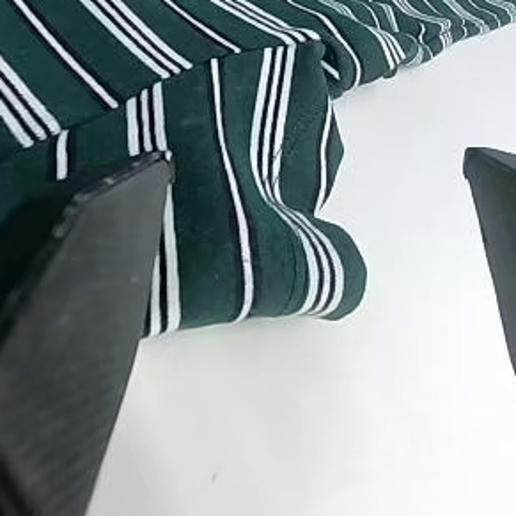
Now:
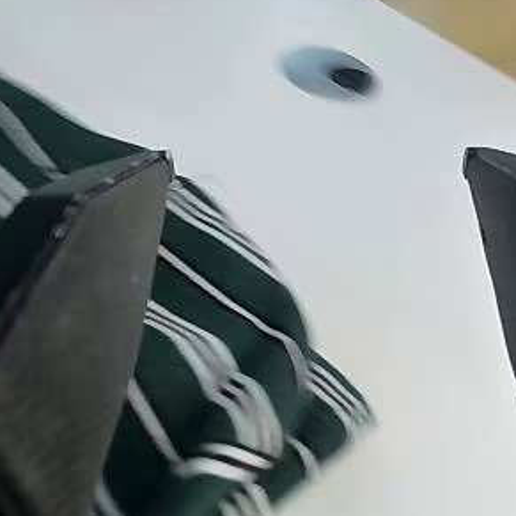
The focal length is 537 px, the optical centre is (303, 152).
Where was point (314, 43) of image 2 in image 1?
out of view
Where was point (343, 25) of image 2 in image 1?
out of view
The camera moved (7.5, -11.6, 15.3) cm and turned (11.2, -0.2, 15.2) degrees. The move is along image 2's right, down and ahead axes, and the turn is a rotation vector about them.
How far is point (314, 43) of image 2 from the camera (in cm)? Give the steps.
In image 1: out of view, so can't triangulate
Depth by eye ≈ 33.2 cm
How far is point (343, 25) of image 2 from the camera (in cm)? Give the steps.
In image 1: out of view, so can't triangulate
Depth by eye ≈ 36.2 cm
